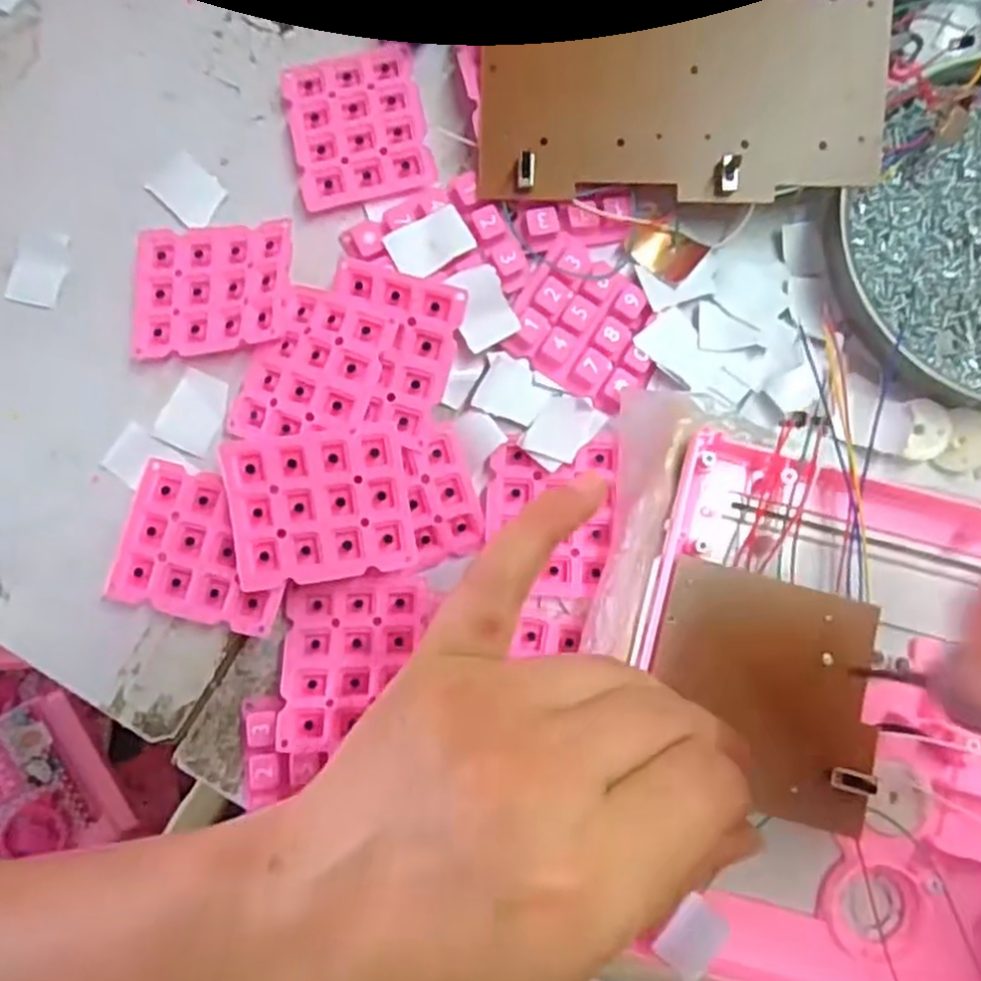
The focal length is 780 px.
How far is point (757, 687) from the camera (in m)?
0.239
